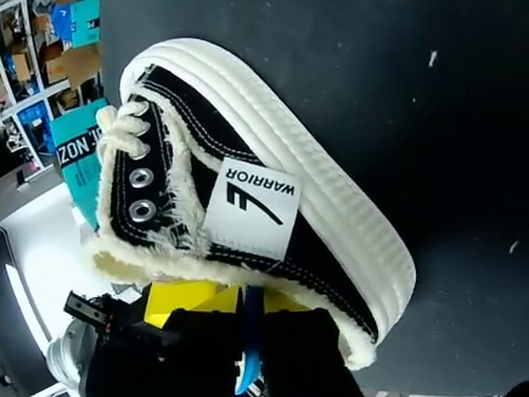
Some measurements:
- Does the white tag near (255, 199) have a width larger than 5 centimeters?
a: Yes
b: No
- b
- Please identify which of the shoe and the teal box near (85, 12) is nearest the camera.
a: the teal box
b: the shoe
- b
